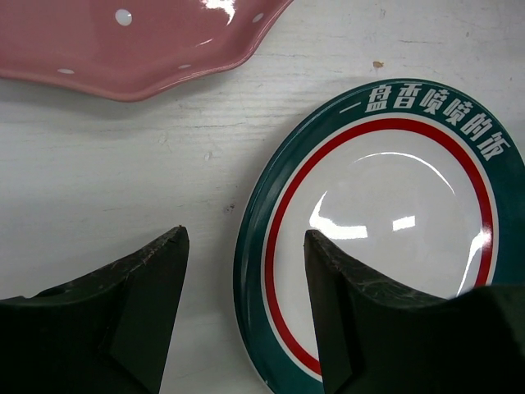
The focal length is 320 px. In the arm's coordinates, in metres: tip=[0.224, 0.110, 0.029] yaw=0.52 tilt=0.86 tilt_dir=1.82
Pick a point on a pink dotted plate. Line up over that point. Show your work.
Pink dotted plate: pixel (125, 49)
Going straight down, the gripper lands at: (243, 235)
Offset right in the picture ≈ -0.050 m
Offset up in the picture ≈ 0.083 m
Picture right, in the arm's axes = (cos(yaw), sin(yaw)) = (cos(0.52), sin(0.52)) = (0.868, 0.497)
Picture up, in the arm's axes = (-sin(yaw), cos(yaw)) = (-0.497, 0.868)
Move = offset right × picture right + offset up × picture up = -0.050 × (0.868, 0.497) + 0.083 × (-0.497, 0.868) = (-0.085, 0.047) m
New position = tip + move = (0.224, 0.110) + (-0.085, 0.047) = (0.139, 0.157) m
Length of the move = √((-0.085)² + 0.047²) = 0.097 m
Lined up before moving (within 0.02 m)? 0.097 ≥ 0.02, so no
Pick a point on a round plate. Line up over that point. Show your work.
Round plate: pixel (402, 168)
Going straight down, the gripper lands at: (243, 235)
Offset right in the picture ≈ 0.105 m
Offset up in the picture ≈ 0.033 m
Picture right, in the arm's axes = (cos(yaw), sin(yaw)) = (cos(0.52), sin(0.52)) = (0.868, 0.497)
Picture up, in the arm's axes = (-sin(yaw), cos(yaw)) = (-0.497, 0.868)
Move = offset right × picture right + offset up × picture up = 0.105 × (0.868, 0.497) + 0.033 × (-0.497, 0.868) = (0.075, 0.081) m
New position = tip + move = (0.224, 0.110) + (0.075, 0.081) = (0.299, 0.191) m
Length of the move = √(0.075² + 0.081²) = 0.110 m
Lined up before moving (within 0.02 m)? 0.110 ≥ 0.02, so no
